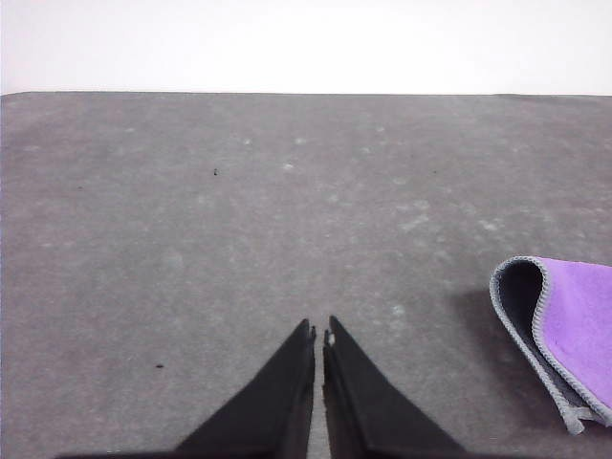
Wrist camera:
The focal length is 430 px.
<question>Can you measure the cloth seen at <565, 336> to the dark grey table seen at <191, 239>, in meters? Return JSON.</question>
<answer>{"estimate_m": 0.274}</answer>
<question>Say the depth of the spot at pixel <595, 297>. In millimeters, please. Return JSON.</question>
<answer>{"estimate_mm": 276}</answer>
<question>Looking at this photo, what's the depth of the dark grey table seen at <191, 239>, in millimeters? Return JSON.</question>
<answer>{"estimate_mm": 357}</answer>
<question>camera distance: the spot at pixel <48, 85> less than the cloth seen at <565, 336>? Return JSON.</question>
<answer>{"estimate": false}</answer>
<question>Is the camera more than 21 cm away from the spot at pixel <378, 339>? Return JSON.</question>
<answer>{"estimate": true}</answer>
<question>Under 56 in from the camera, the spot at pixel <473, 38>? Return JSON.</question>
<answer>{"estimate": true}</answer>
